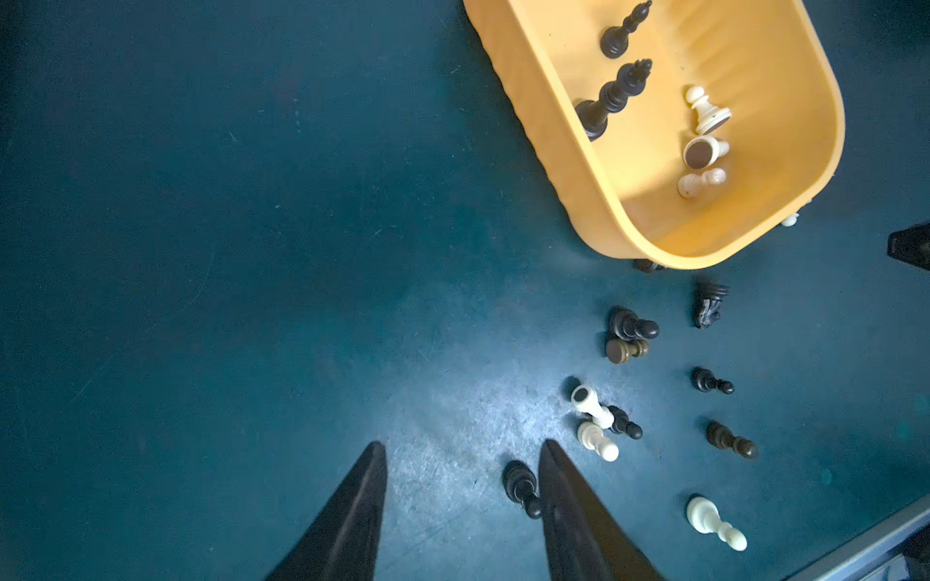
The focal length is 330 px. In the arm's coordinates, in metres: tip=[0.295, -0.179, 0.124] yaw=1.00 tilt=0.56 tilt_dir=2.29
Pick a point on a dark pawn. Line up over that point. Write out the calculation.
Dark pawn: at (518, 475)
Where the gripper would land: (431, 379)
Offset right in the image ≈ 0.056 m
Offset up in the image ≈ -0.057 m
Image right, in the arm's axes = (cos(yaw), sin(yaw)) = (cos(1.00), sin(1.00)) = (0.540, 0.841)
Image up, in the arm's axes = (-sin(yaw), cos(yaw)) = (-0.841, 0.540)
Move = offset right * image right + offset up * image up = 0.056 * (0.540, 0.841) + (-0.057) * (-0.841, 0.540) = (0.078, 0.016) m
Goal = tip + move = (0.295, -0.179) + (0.078, 0.016) = (0.373, -0.163) m
Distance to move = sqrt(0.078^2 + 0.016^2) = 0.080 m
Lined up already (within 0.02 m)? 0.080 >= 0.02, so no
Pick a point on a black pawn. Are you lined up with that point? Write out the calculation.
Black pawn: at (705, 382)
Where the gripper would land: (431, 379)
Offset right in the image ≈ 0.194 m
Offset up in the image ≈ -0.008 m
Image right, in the arm's axes = (cos(yaw), sin(yaw)) = (cos(1.00), sin(1.00)) = (0.540, 0.841)
Image up, in the arm's axes = (-sin(yaw), cos(yaw)) = (-0.841, 0.540)
Move = offset right * image right + offset up * image up = 0.194 * (0.540, 0.841) + (-0.008) * (-0.841, 0.540) = (0.111, 0.159) m
Goal = tip + move = (0.295, -0.179) + (0.111, 0.159) = (0.406, -0.020) m
Distance to move = sqrt(0.111^2 + 0.159^2) = 0.194 m
Lined up (within 0.02 m)? 0.194 >= 0.02, so no
